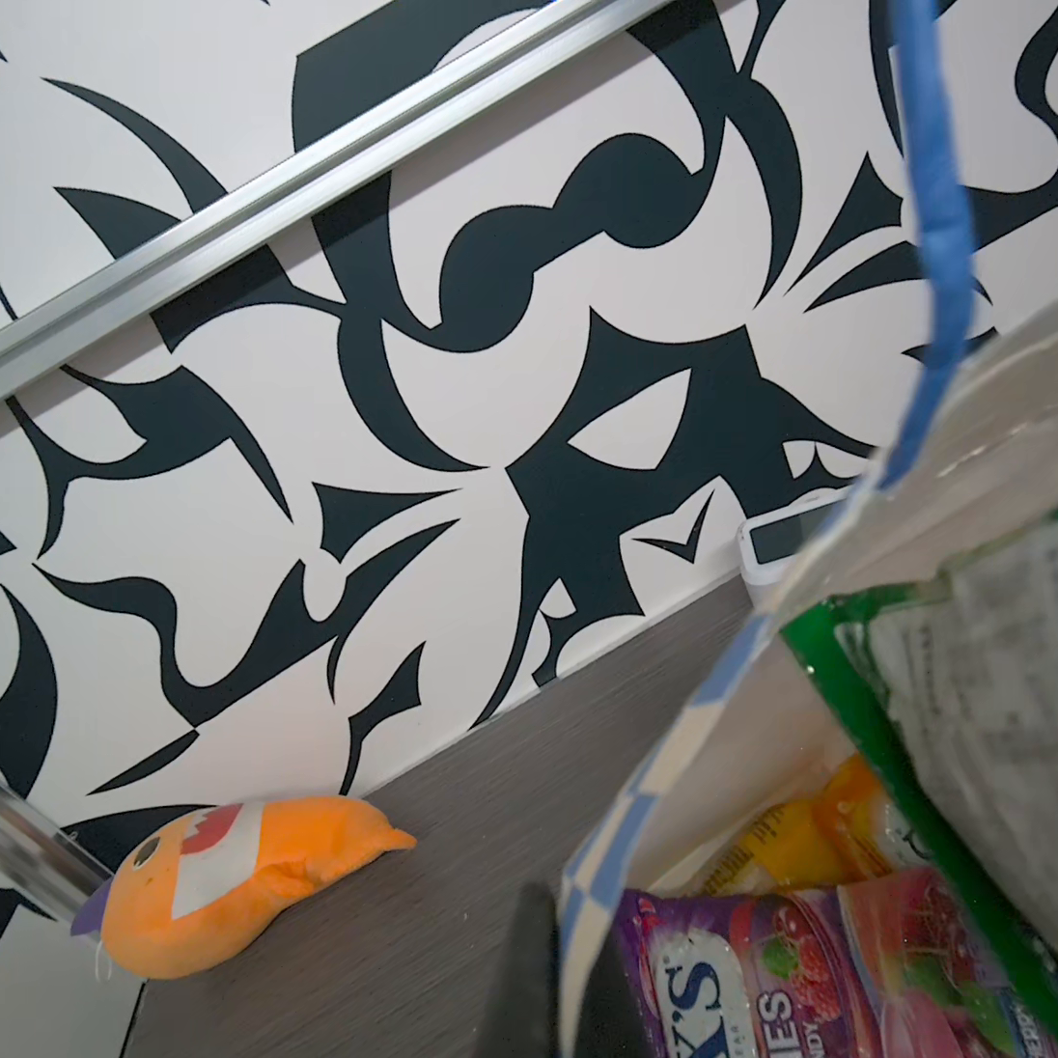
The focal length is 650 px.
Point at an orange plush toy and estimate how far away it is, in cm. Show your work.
Position in the image: (231, 862)
Opposite edges: (198, 811), (267, 925)
Size in pixels = √((267 - 198)² + (925 - 811)²) = 133 px
Physical size ≈ 9.4 cm
Depth = focal length × physical size / size in pixels = 650 × 9.4 / 133 = 45.9 cm
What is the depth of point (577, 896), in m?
0.085
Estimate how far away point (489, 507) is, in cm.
54.4
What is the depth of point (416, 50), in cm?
41.3
